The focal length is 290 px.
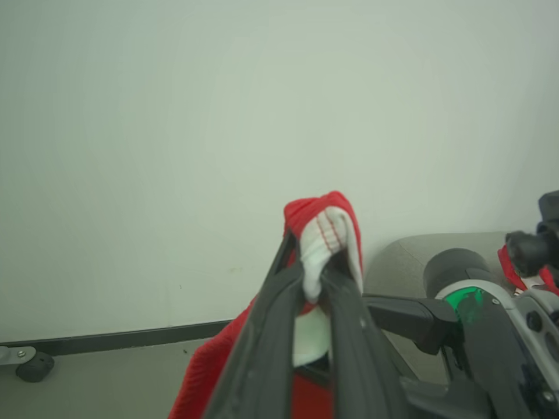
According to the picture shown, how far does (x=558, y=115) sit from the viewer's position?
2.552 ft

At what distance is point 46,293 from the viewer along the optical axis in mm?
623

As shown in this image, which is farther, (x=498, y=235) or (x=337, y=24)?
(x=498, y=235)

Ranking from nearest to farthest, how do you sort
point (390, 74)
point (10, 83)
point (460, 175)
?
1. point (10, 83)
2. point (390, 74)
3. point (460, 175)

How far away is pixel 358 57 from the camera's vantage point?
59.1 cm

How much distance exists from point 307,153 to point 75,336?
0.688 meters

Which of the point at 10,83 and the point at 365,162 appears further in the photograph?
the point at 365,162

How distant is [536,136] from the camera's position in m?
0.791

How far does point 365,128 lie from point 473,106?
31.8 centimetres

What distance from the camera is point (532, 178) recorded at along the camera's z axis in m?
0.858

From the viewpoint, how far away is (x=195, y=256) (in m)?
0.681

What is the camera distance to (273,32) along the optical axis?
0.538 m

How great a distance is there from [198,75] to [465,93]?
2.082 ft

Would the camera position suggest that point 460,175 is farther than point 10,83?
Yes

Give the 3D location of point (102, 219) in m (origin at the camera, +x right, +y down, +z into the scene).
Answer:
(-0.354, 0.020, 0.597)

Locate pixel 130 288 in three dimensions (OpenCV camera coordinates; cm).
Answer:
(-33.9, 18.2, 67.0)

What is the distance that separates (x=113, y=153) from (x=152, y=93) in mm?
134

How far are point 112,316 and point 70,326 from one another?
0.088m

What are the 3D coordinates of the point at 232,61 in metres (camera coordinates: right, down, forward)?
(-0.086, -0.273, 0.543)

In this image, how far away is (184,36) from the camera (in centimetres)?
51.1

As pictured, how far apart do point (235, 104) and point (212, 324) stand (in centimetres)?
55.5

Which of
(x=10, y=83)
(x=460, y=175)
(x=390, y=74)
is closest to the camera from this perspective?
(x=10, y=83)

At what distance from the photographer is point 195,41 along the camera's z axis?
0.517 meters
